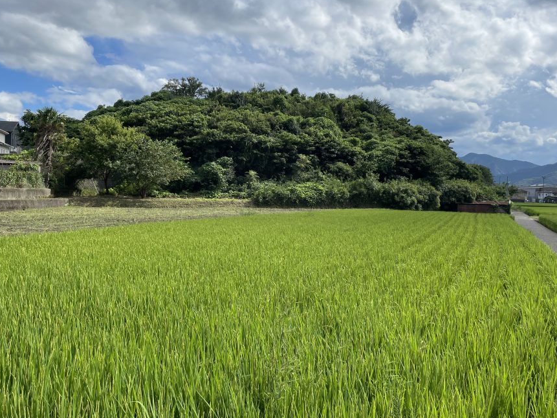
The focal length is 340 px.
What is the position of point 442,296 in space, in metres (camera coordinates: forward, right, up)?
(3.24, 1.53, -0.81)

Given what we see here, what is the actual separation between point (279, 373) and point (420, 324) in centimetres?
131

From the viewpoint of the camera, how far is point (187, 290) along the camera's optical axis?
327 centimetres

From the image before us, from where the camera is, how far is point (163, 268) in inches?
172

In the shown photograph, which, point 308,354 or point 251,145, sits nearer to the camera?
point 308,354

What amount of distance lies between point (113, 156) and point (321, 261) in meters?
25.1

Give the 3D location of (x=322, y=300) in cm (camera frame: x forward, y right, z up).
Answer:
(303, 38, -79)

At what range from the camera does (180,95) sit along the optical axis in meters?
59.7

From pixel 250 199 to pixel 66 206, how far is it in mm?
13713

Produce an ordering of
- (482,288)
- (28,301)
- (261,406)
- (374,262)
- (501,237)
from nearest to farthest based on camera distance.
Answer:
(261,406)
(28,301)
(482,288)
(374,262)
(501,237)

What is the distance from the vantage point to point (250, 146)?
120ft

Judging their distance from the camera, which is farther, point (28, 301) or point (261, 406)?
point (28, 301)

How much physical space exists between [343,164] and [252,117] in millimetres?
11972

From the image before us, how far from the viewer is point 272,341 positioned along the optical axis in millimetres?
2068

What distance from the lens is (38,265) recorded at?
4.43 meters

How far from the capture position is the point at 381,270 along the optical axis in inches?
181

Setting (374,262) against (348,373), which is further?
(374,262)

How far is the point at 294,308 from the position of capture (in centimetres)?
272

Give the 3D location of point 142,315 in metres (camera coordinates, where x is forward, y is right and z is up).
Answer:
(2.50, -0.97, -0.76)

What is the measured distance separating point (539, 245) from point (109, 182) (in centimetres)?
3088

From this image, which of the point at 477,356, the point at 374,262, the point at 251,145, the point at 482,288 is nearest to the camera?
the point at 477,356

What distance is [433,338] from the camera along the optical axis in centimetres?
209

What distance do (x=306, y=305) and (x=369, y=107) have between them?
2269 inches
